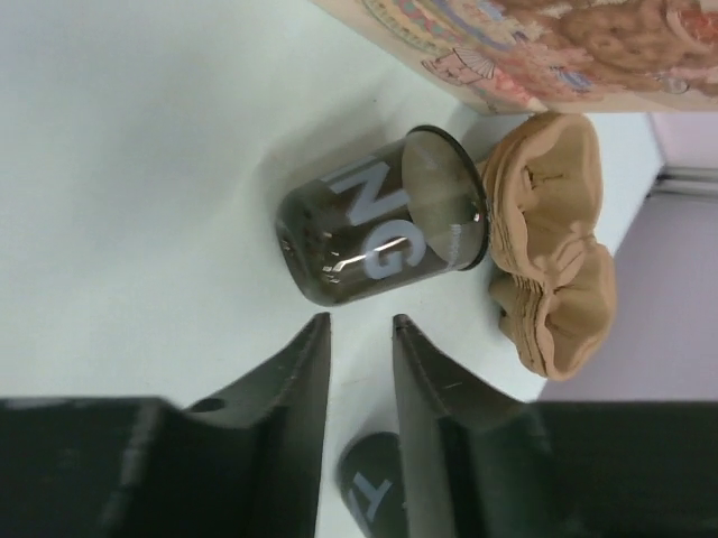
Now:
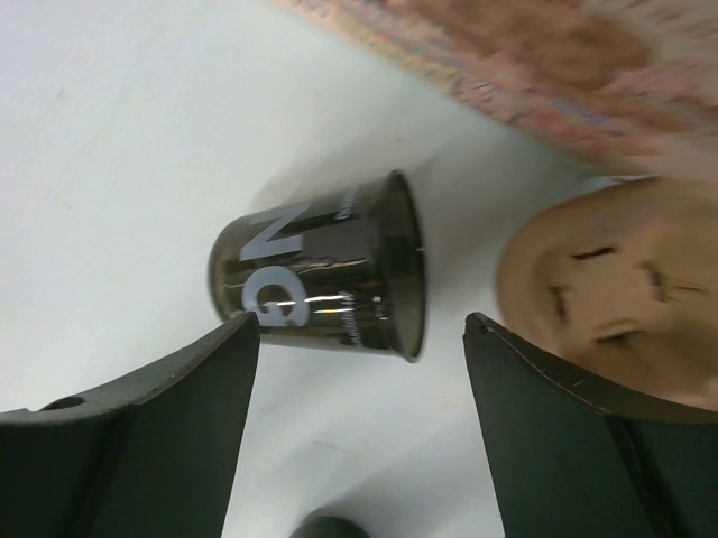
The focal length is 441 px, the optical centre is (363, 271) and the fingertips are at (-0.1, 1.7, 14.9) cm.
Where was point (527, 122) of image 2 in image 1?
[482, 84]
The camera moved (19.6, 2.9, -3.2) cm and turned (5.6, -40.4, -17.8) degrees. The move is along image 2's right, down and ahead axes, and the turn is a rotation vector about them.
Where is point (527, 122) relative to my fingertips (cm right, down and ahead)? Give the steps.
In image 1: (482, 84)
Lens distortion: small
Without the rotation = (482, 84) rotated by (-5.6, 40.4, 17.8) degrees = (1088, 161)
Shift in x = 1088 - 527 = 561 px
Pixels from centre = 1088 - 363 = 725 px
Depth = (focal length * move right - pixels from centre * move ahead) / shift = (441 * 19.6 - 725 * (-3.2)) / 561 = (8643.6 - (-2320)) / 561 = 10963.6 / 561 = 19.5 cm
Right of the camera = (x - centre x) * depth / focal length = (527 - 363) * 19.5 / 441 = 7.3 cm
Down from the camera = (y - centre y) * depth / focal length = (122 - 271) * 19.5 / 441 = -6.6 cm
From the fingertips = (right, down, depth) - fingertips = (7.3, -6.6, 19.5) - (-0.1, 1.7, 14.9) = (7.4, -8.3, 4.6) cm
Is that point where the fingertips would close? no
